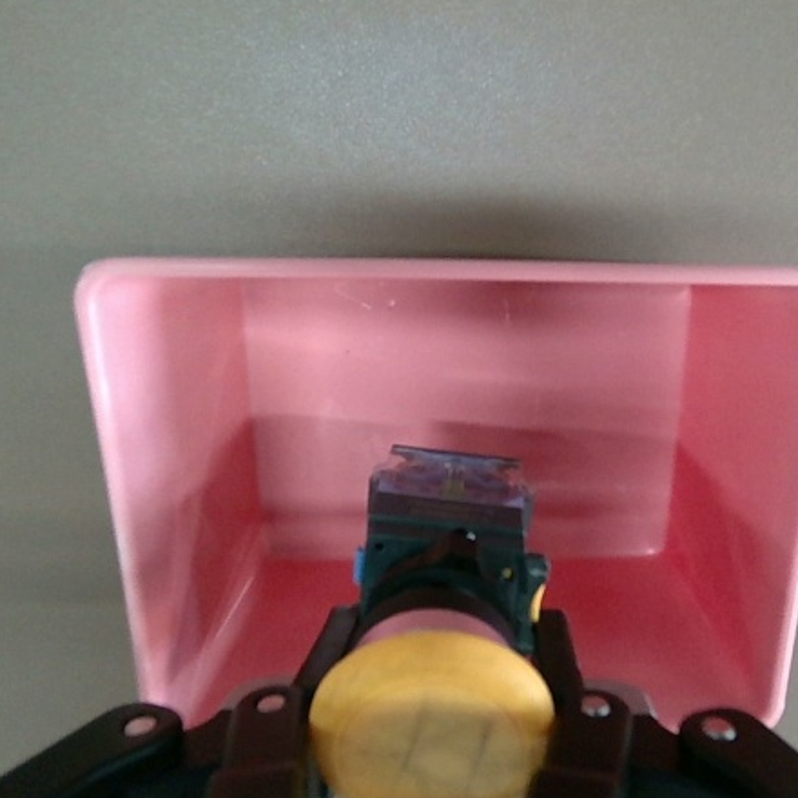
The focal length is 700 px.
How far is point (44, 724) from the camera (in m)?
0.233
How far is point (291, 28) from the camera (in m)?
0.177
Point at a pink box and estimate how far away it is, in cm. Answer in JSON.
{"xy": [659, 398], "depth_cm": 21.1}
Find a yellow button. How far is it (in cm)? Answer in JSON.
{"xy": [428, 720], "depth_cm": 10.5}
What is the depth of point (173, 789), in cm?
10.4
